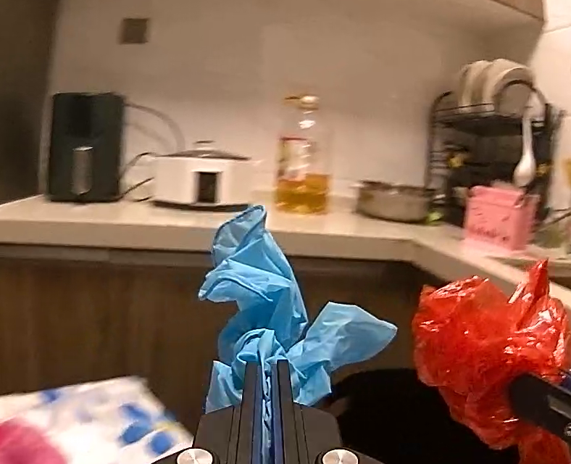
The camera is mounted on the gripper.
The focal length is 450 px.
How much distance lies between the desk seen at (98, 415) and the blue bag seen at (264, 306), point to point? (Unit: cm) 39.8 centimeters.
Estimate the true distance between pixel (343, 271) and pixel (456, 426). (Unit: cm) 50.7 centimeters.
Let me know the depth of the blue bag seen at (264, 306). (Unit: cm) 15.2 centimeters.
Give an estimate of the distance between pixel (82, 55) and pixel (206, 198). (Unit: cm) 68.9 centimeters.
Of pixel (343, 271) and the desk seen at (98, 415), which lies nearer to the camera? The desk seen at (98, 415).
Work out how far pixel (206, 198) is from the camera's viewpoint. (Unit: cm) 106.2 centimeters.
camera distance: pixel (143, 114) less than pixel (456, 426)? Answer yes or no. No.
Say the depth of pixel (317, 202). (Unit: cm) 123.2 centimeters.
